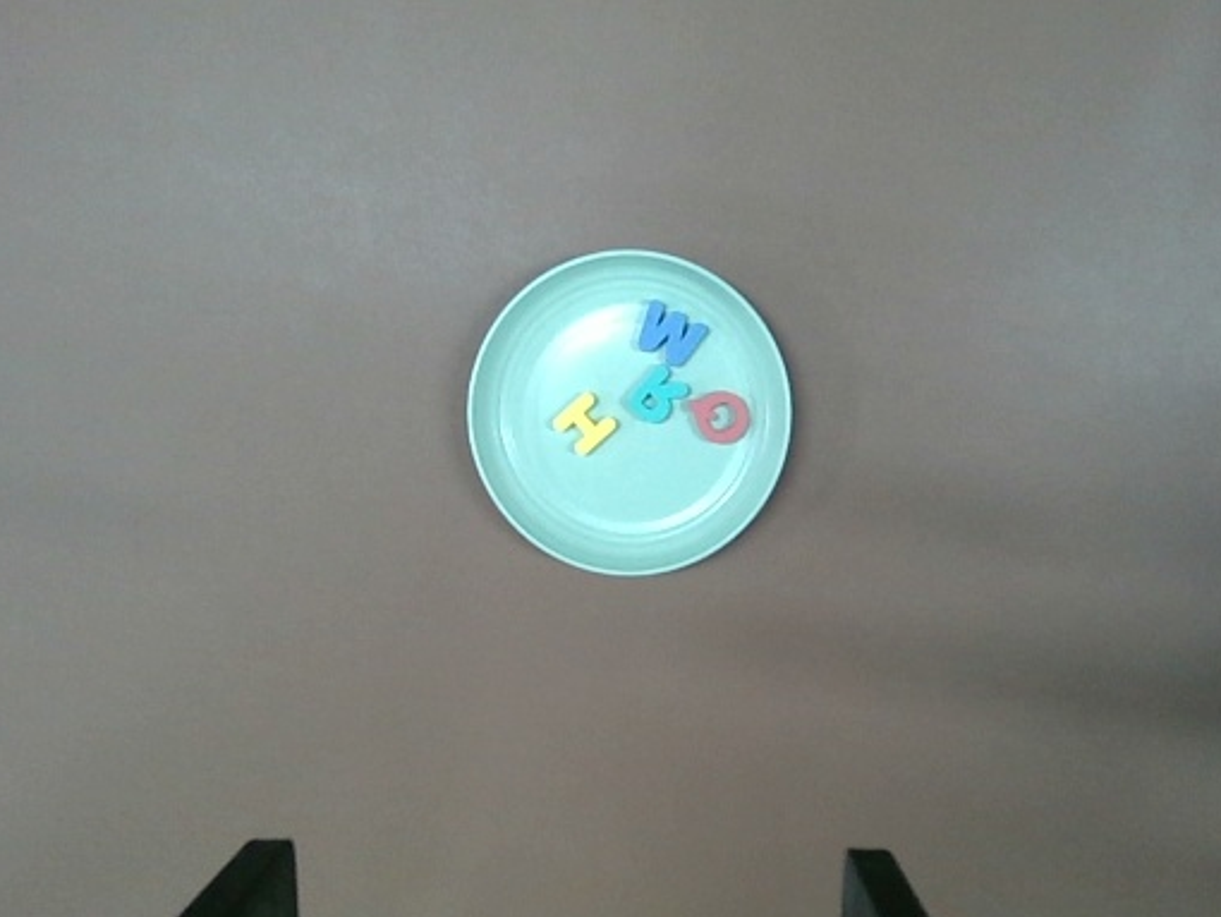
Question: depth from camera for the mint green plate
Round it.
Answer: 60 cm.

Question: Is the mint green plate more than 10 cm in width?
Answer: Yes.

